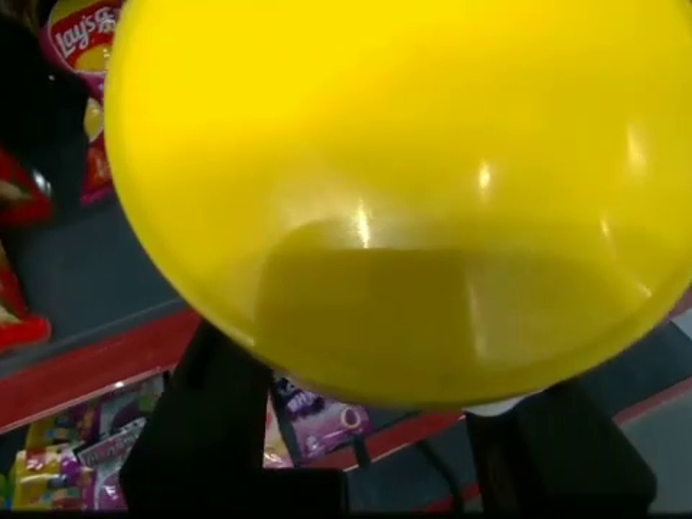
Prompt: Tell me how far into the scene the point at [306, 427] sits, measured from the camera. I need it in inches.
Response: 26.6 in

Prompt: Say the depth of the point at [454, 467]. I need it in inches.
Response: 40.6 in

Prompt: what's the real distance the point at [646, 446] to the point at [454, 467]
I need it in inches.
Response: 20.3 in

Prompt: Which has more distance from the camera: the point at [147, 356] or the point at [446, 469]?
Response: The point at [446, 469]

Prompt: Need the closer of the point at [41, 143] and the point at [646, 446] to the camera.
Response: The point at [41, 143]

